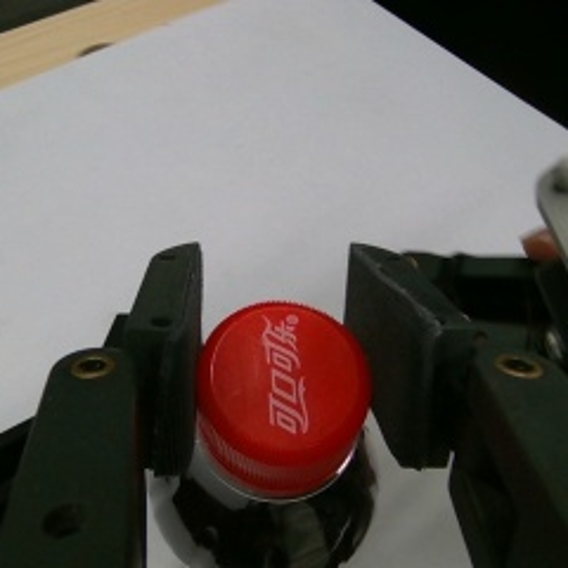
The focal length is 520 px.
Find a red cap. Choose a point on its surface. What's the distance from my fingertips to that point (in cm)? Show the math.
Where the fingertips would meet: at (285, 293), depth ≈ 11.2 cm
Red cap: at (282, 394), depth ≈ 8.8 cm
Ahead = object depth - fingertip depth = 8.8 - 11.2 = -2.4 cm
Right of the fingertips ≈ -0.2 cm
Down from the fingertips ≈ 1.7 cm
Straight-line distance = sqrt(ahead^2 + right^2 + down^2) = sqrt((-2.4)^2 + (-0.2)^2 + 1.7^2) = 2.9 cm
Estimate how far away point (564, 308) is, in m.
0.109
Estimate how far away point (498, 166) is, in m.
0.394
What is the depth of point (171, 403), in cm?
8.2
